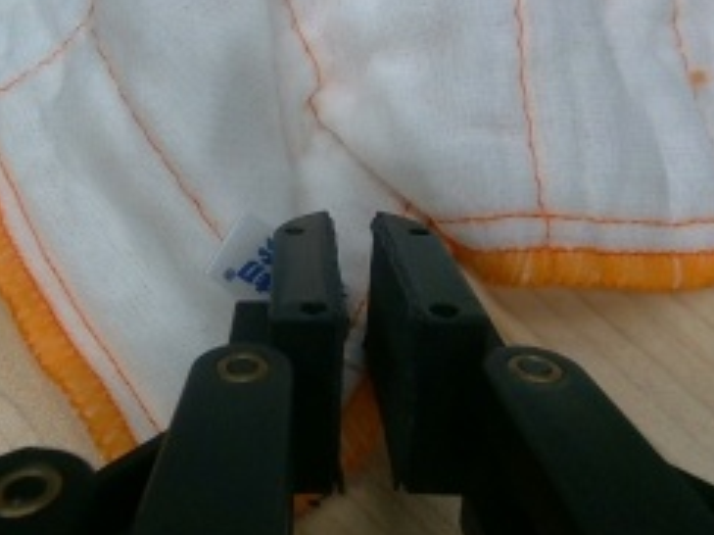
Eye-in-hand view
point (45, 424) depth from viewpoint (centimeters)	10.0
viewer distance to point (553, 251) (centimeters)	10.7
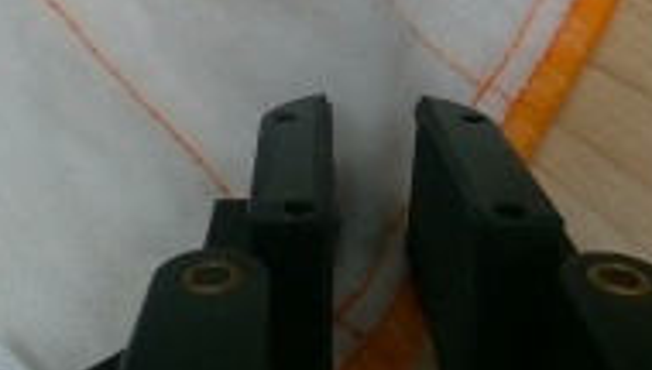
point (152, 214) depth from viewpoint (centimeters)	9.8
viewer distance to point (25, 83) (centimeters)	10.9
